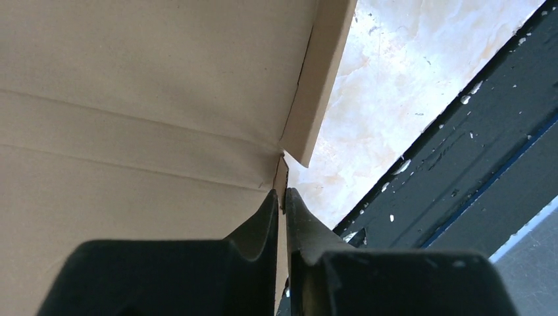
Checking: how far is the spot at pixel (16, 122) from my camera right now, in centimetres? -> 15.5 centimetres
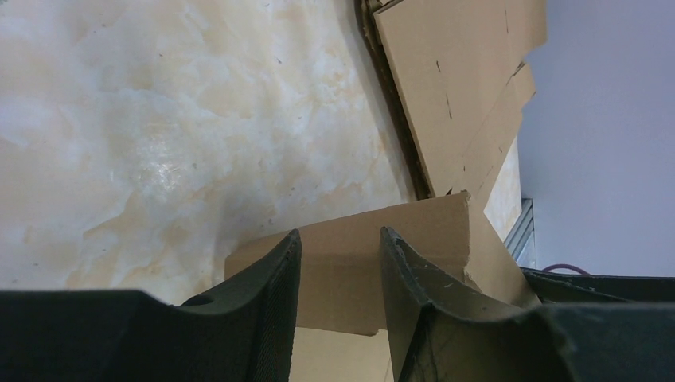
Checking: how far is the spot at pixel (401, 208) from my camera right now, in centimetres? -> 17.0 centimetres
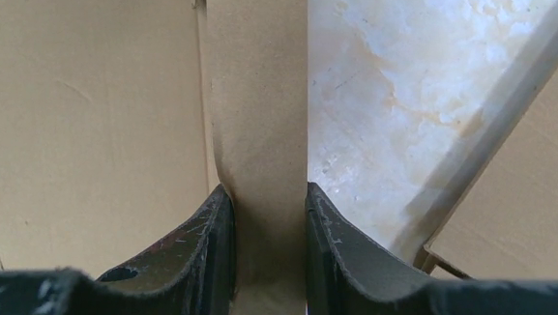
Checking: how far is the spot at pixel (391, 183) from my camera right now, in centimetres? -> 26.4 centimetres
